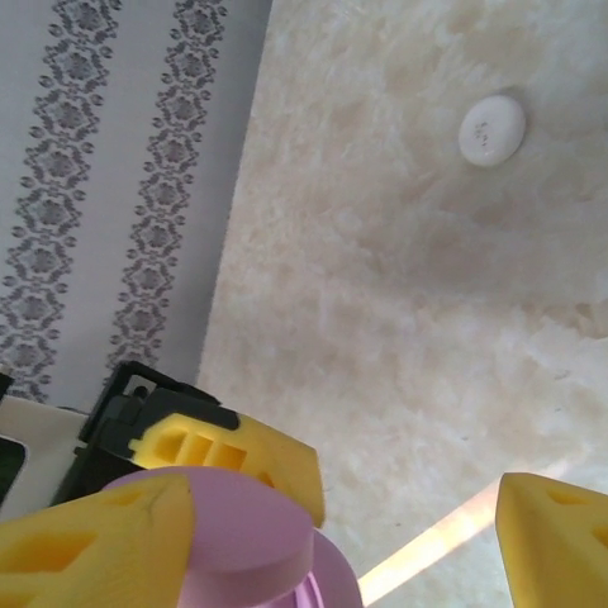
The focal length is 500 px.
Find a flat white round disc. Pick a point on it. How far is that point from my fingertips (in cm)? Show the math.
Where the fingertips would meet: pixel (345, 497), depth ~ 9.3 cm
Flat white round disc: pixel (492, 129), depth ~ 34.4 cm
Ahead = object depth - fingertip depth = 34.4 - 9.3 = 25.1 cm
Right of the fingertips ~ 10.3 cm
Down from the fingertips ~ -16.0 cm
Straight-line distance = sqrt(ahead**2 + right**2 + down**2) = sqrt(25.1**2 + 10.3**2 + (-16.0)**2) = 31.5 cm
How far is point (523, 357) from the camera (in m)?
0.33
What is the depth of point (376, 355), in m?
0.43
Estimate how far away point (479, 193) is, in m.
0.37
